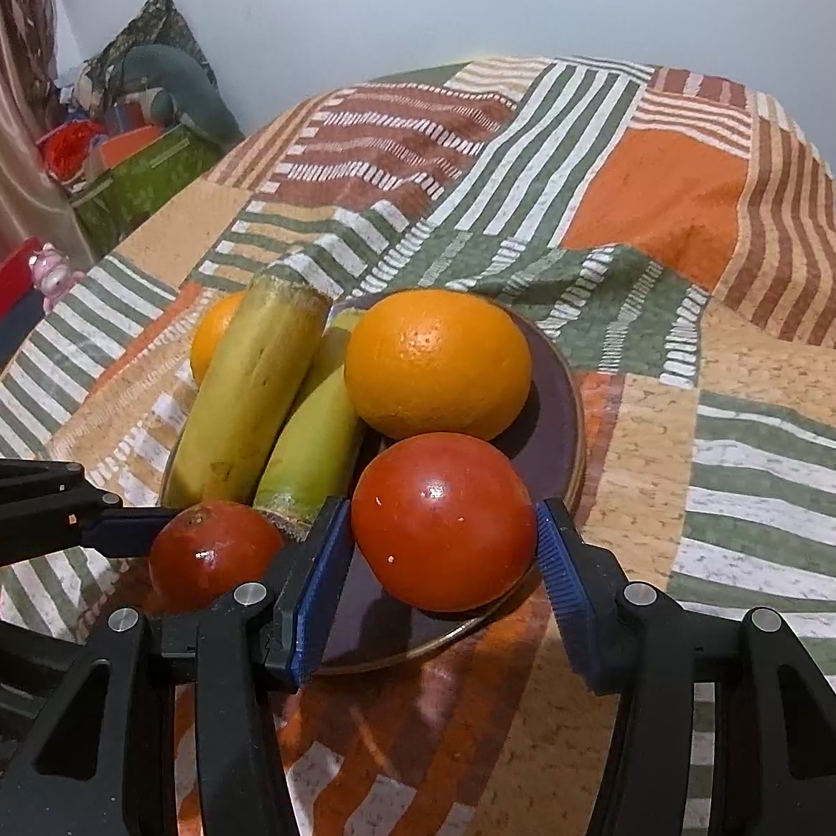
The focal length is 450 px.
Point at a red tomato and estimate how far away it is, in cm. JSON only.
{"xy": [443, 520], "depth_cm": 9.9}
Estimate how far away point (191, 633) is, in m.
0.07
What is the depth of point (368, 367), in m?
0.15
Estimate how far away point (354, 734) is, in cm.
10.9
